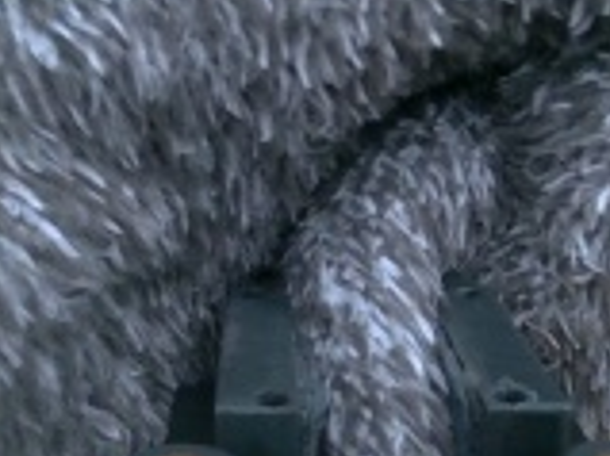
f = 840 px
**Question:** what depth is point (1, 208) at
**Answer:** Close to 0.077 metres.

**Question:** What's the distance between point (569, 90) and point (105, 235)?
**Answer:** Just about 0.053 metres.

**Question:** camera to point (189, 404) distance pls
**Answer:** It's roughly 0.083 metres from the lens.

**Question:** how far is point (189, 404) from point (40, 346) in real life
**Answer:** I get 0.016 metres.

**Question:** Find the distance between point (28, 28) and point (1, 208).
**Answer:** approx 0.017 metres

